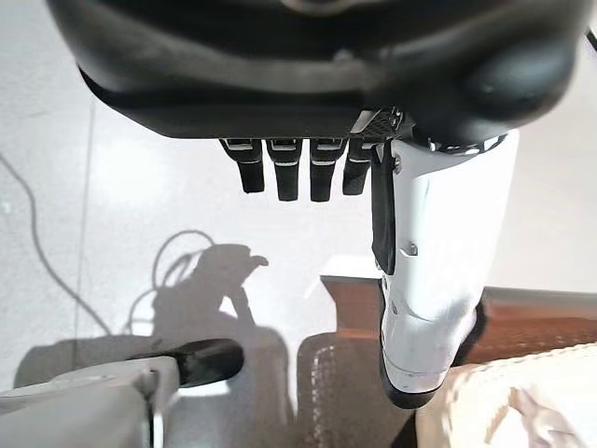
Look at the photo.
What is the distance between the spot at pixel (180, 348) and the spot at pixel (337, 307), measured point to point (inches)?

11.1

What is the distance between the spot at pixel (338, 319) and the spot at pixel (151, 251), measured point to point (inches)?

14.1

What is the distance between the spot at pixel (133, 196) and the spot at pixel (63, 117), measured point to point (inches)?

7.4

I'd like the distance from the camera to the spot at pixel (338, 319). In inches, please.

23.0

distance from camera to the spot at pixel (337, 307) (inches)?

23.3

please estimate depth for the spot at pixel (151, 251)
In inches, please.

20.3

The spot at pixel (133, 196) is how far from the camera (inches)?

21.0

